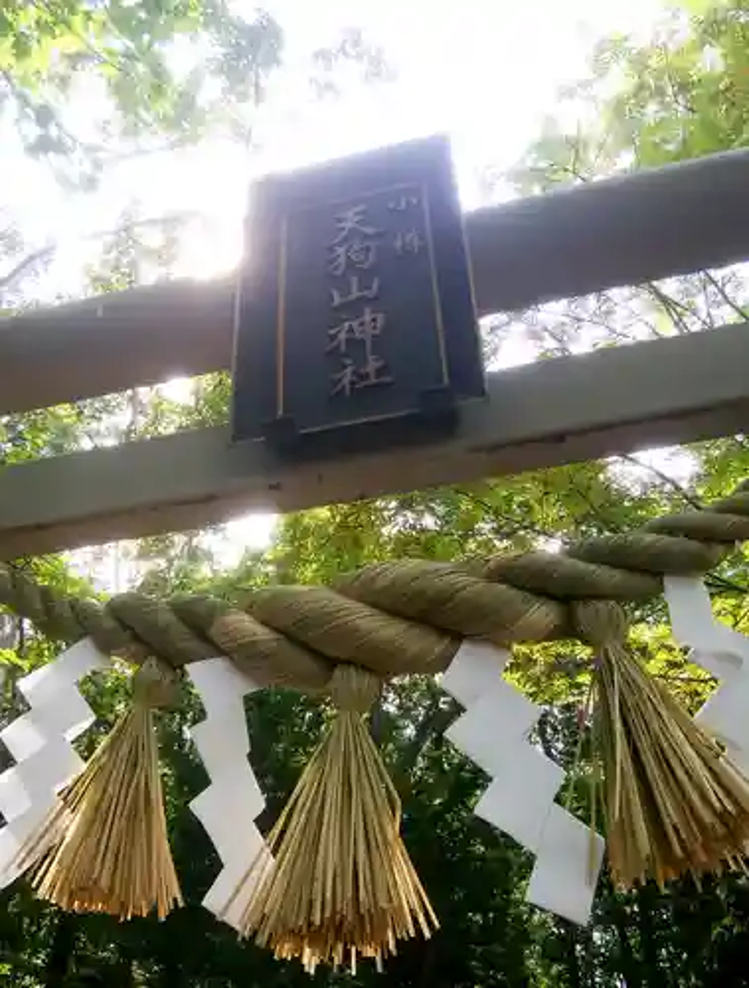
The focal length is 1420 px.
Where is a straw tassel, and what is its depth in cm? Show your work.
Pixel: (340, 850)
Endpoints: (329, 961), (356, 668)
Size in pixels = sqrt((356 - 329)**2 + (961 - 668)**2) = 294 px
True size ~ 37.9 cm
Distance = focal length * true size / size in pixels = 1420 * 37.9 / 294 = 183.1 cm
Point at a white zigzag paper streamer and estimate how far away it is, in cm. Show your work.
Pixel: (522, 781)
Endpoints: (461, 647), (585, 921)
Size in pixels = sqrt((585 - 461)**2 + (921 - 647)**2) = 301 px
True size ~ 40.0 cm
Distance = focal length * true size / size in pixels = 1420 * 40.0 / 301 = 188.7 cm
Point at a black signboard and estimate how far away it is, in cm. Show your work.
Pixel: (356, 297)
Endpoints: (301, 435), (412, 143)
Size in pixels = sqrt((412 - 301)**2 + (435 - 143)**2) = 312 px
True size ~ 54.2 cm
Distance = focal length * true size / size in pixels = 1420 * 54.2 / 312 = 246.7 cm
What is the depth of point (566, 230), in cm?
255.5
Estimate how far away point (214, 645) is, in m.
2.02
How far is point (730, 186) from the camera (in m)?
2.48
